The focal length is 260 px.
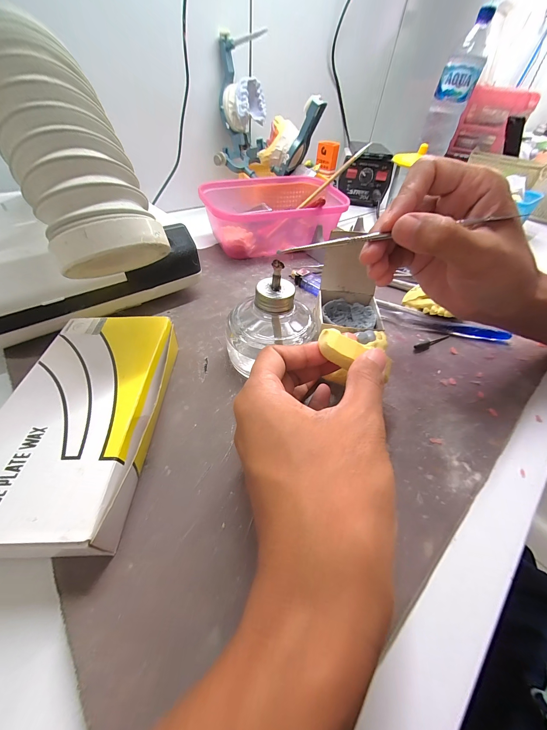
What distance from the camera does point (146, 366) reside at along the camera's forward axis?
17.4 centimetres

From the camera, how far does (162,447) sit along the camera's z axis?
0.171 m

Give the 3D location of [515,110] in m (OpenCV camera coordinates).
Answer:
(0.693, -0.727, 0.742)

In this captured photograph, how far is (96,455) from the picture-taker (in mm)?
133

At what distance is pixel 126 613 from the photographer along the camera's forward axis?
118 mm

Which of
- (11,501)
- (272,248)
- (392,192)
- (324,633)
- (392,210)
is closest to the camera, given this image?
(324,633)

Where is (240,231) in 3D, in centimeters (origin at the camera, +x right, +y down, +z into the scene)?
(-4.5, -18.5, 35.9)

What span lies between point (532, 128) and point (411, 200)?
1.991 metres

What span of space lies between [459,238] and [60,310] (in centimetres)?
28.3

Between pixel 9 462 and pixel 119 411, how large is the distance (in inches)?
2.04

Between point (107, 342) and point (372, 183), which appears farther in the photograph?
point (372, 183)

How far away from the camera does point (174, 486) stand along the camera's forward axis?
155 millimetres

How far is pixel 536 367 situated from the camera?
25.2 cm

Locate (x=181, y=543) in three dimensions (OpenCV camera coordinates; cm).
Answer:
(-4.9, 9.4, 13.7)

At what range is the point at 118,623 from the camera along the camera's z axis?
0.378 ft

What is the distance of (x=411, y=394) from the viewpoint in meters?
0.216

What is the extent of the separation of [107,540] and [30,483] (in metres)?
0.046

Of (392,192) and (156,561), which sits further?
(392,192)

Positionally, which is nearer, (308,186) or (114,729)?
(114,729)

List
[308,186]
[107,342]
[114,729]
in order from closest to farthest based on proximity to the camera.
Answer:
[114,729] → [107,342] → [308,186]

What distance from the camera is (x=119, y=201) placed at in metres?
0.138

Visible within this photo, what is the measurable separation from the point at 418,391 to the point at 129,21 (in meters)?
0.591

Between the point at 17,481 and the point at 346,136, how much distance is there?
955 mm
